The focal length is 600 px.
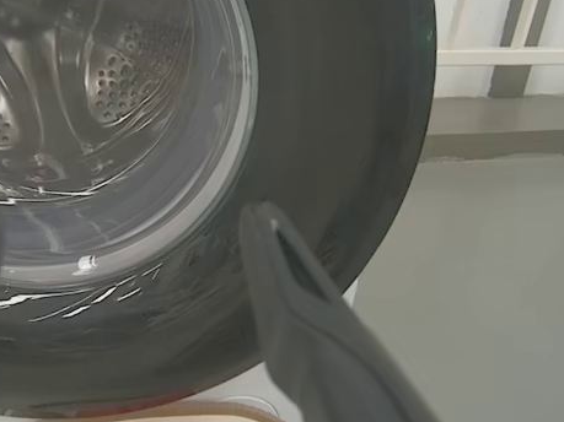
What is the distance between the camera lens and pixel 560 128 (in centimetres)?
154.2

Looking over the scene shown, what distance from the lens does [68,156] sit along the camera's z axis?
1.420ft

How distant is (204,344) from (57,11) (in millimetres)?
255

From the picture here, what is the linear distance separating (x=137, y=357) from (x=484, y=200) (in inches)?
37.96

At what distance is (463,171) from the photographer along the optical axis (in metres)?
1.362

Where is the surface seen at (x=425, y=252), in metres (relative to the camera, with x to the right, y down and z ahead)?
(0.223, 0.062, 1.073)

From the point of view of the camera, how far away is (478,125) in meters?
1.505

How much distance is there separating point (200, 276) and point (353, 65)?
0.185m

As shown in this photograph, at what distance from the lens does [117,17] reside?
388mm

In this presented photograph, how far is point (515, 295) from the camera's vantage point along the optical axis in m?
1.008

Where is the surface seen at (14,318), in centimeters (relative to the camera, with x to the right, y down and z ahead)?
(-19.1, 8.1, 41.8)

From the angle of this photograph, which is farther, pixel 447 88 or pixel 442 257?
pixel 447 88

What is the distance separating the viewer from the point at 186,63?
406 millimetres

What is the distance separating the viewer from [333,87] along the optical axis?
368 mm

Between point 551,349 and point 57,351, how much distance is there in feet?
2.292

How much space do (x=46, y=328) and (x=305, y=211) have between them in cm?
20.3

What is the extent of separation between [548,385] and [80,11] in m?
0.729

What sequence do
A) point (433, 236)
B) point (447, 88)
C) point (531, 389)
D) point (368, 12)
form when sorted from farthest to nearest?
point (447, 88) → point (433, 236) → point (531, 389) → point (368, 12)

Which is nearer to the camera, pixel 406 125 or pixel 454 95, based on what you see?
pixel 406 125

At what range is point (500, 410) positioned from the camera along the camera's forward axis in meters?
0.798

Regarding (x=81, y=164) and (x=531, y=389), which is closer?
(x=81, y=164)

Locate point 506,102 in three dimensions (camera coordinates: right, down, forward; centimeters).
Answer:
(56.2, -28.5, 169.2)

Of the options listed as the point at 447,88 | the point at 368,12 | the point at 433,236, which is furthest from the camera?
the point at 447,88
